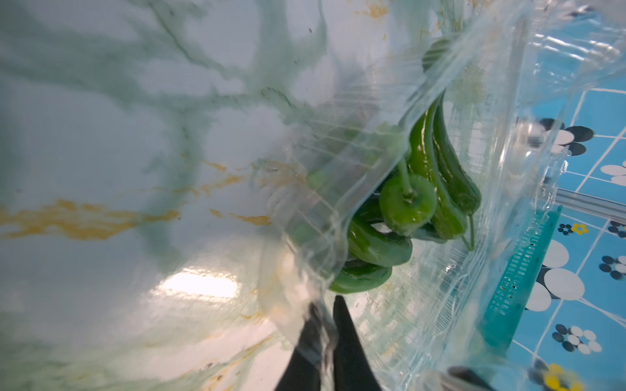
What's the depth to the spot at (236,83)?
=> Around 8.0 centimeters
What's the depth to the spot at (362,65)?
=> Around 11.9 centimeters
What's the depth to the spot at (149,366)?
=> Around 8.9 centimeters
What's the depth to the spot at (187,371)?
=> Around 10.2 centimeters
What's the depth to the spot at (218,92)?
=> Around 7.8 centimeters
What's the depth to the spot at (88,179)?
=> Around 6.2 centimeters
